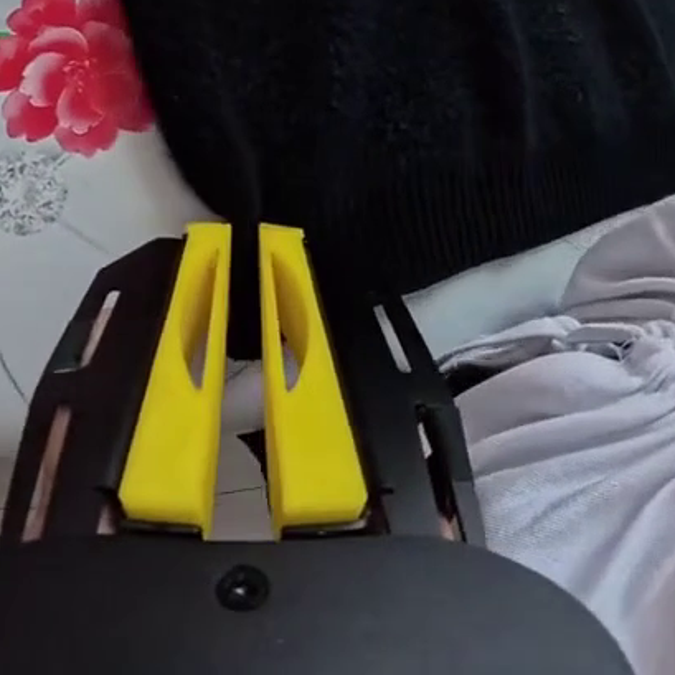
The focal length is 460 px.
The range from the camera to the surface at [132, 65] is 15.2 centimetres.
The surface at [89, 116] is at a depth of 15.1 centimetres.
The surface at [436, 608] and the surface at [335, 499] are 2.2 centimetres apart.
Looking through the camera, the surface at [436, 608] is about 5.5 centimetres away.
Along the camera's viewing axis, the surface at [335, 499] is 7.0 centimetres out.
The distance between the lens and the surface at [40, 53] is 13.6 centimetres.
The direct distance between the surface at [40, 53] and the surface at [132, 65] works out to 4.1 centimetres.
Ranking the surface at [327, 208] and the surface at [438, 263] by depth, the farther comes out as the surface at [438, 263].
